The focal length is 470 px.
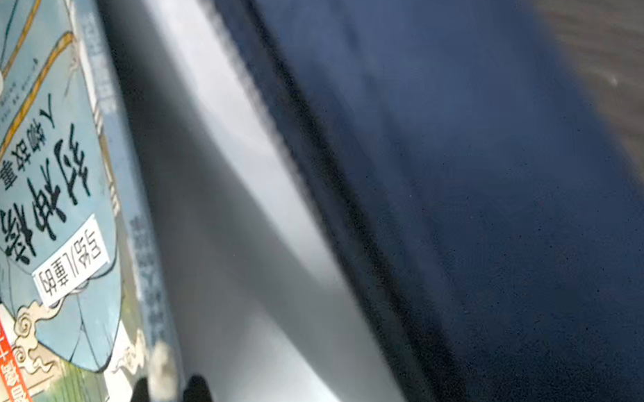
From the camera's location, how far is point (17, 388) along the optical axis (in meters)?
0.157

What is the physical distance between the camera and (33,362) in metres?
0.150

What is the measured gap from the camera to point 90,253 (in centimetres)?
12.4

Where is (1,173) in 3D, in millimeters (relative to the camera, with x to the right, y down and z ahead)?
(-105, -7, 133)

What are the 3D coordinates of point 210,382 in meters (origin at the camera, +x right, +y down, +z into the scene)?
(-0.034, 0.050, 0.142)

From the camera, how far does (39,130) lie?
4.66 inches

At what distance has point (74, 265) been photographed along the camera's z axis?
0.129 metres

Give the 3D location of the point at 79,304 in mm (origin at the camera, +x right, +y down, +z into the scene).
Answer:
(-72, 30, 132)

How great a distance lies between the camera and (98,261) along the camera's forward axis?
123 millimetres

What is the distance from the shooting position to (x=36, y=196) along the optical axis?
0.129 m

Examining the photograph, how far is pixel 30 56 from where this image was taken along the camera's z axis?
0.109 meters

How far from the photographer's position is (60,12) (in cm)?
9.5
